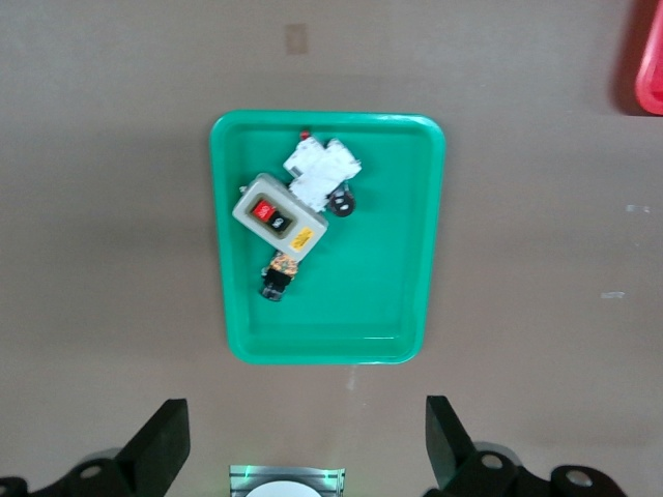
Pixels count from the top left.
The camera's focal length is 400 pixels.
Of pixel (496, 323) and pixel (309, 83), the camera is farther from pixel (496, 323).
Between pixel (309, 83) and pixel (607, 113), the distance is 35.3 cm.
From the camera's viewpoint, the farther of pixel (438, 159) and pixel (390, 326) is pixel (390, 326).
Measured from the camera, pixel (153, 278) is 53.2 cm away.
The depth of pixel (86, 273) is 52.7 cm.
